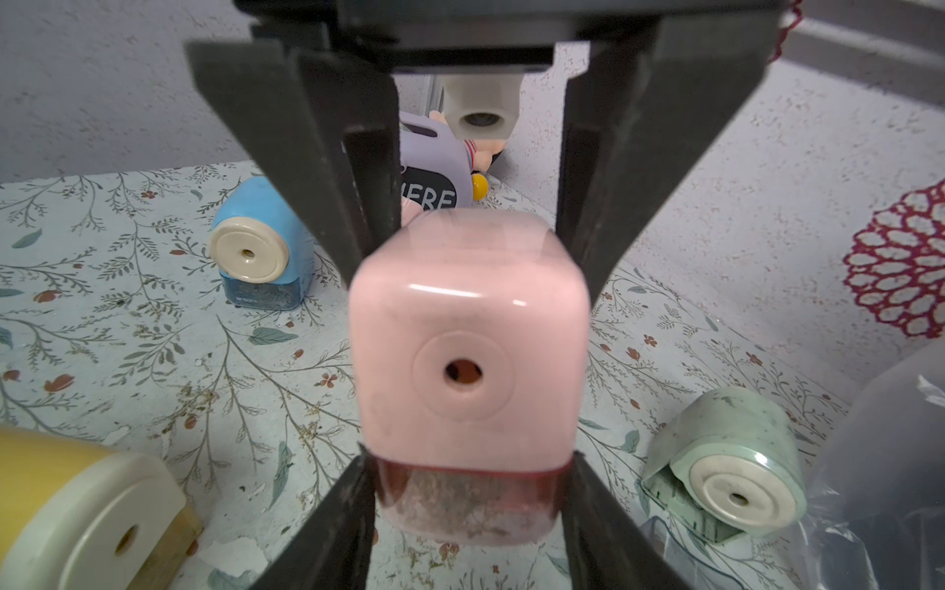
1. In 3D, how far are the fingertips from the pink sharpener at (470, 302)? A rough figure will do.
About 6 centimetres straight-line.
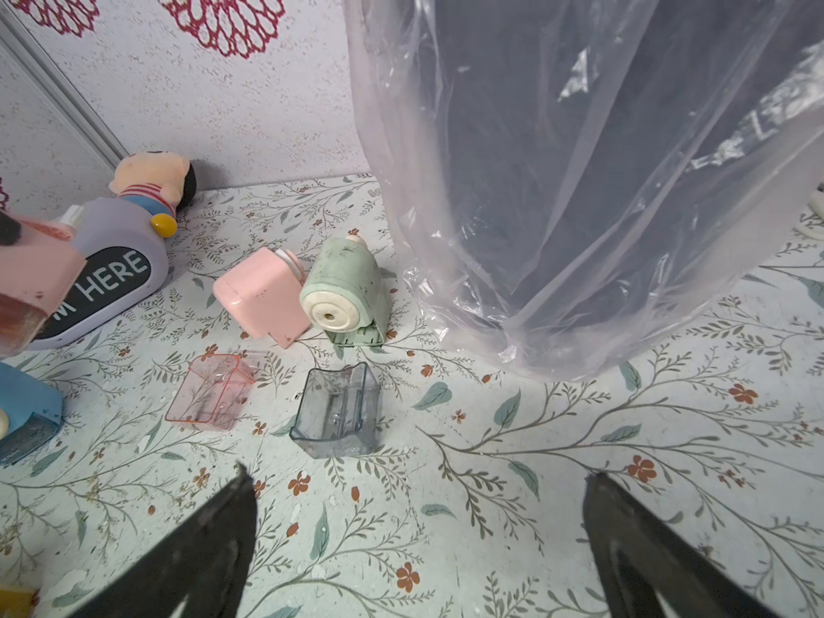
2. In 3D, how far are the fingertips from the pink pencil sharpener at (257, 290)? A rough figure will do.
About 27 centimetres straight-line.
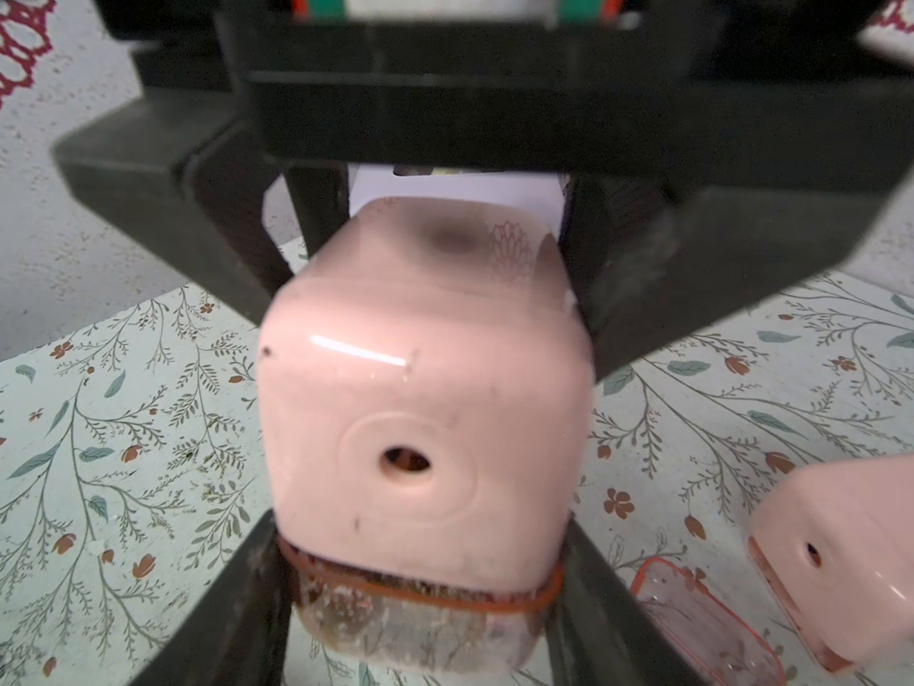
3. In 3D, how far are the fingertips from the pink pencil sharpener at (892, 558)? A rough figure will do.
About 18 centimetres straight-line.
